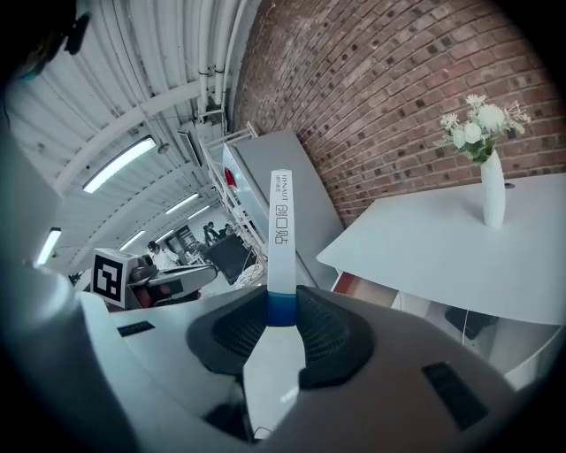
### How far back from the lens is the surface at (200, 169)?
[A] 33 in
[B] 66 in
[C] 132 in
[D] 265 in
C

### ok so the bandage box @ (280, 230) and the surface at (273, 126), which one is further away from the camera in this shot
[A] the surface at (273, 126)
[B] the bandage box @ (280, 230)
A

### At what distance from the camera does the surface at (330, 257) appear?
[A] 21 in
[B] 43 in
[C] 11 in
A

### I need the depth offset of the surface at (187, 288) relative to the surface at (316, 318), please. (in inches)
3 in.

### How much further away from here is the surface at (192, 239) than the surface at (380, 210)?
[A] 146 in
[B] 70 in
A

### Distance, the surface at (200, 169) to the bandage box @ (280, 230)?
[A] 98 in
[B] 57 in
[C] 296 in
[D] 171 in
D

